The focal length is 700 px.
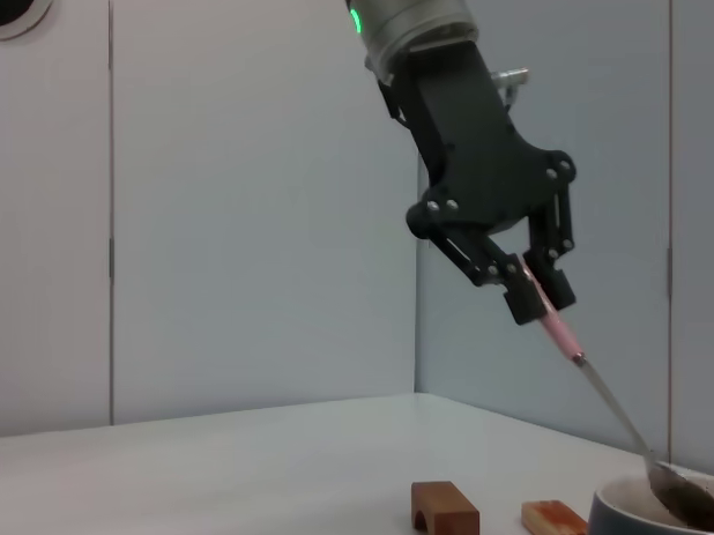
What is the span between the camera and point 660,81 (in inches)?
26.75

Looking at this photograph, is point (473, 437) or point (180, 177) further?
point (180, 177)

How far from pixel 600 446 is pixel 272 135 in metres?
0.52

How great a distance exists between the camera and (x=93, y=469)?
24.07 inches

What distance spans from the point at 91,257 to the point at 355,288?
1.095 feet

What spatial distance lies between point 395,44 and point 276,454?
0.45 metres

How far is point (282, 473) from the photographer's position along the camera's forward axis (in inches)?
23.83

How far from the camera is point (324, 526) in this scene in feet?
1.60

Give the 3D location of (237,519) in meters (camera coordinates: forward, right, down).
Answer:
(0.500, -0.085, 0.179)

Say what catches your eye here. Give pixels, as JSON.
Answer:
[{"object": "spoon", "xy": [597, 384]}, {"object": "cup", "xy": [655, 515]}]

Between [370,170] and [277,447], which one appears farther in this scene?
[370,170]

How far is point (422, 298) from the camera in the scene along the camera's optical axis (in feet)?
3.23

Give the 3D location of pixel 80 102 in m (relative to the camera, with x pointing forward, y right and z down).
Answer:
(0.769, -0.300, -0.179)

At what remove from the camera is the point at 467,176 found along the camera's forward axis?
327mm

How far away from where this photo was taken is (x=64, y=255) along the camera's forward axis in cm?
76.3

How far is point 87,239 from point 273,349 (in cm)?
25.6

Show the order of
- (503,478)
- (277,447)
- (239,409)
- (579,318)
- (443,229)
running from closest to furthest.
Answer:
(443,229) → (503,478) → (277,447) → (579,318) → (239,409)

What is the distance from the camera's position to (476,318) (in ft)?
2.92
